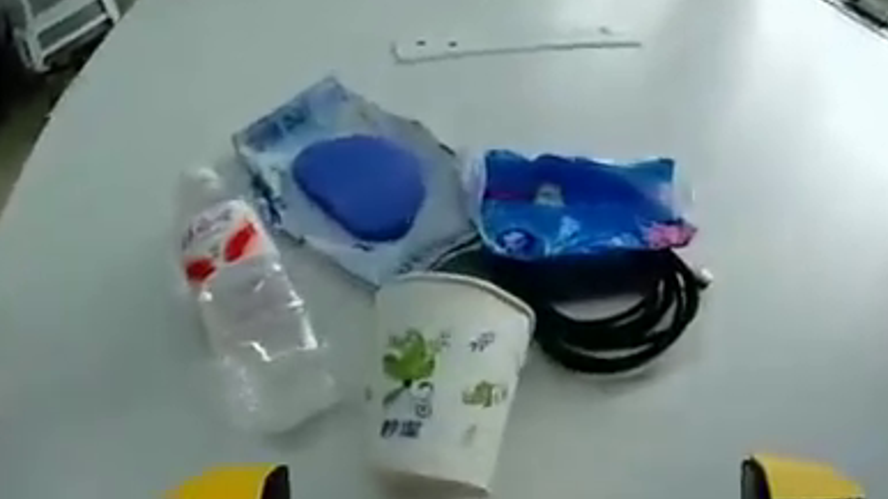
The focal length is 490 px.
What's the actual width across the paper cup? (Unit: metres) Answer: The span of the paper cup from edge to edge is 0.06 m.
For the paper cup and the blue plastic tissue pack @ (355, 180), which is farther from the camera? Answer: Checking the paper cup against the blue plastic tissue pack @ (355, 180), the farther from the camera turns out to be the blue plastic tissue pack.
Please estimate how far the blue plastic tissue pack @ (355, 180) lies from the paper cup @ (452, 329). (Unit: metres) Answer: In the real scene, the blue plastic tissue pack @ (355, 180) and the paper cup @ (452, 329) are separated by 0.17 m, point to point.
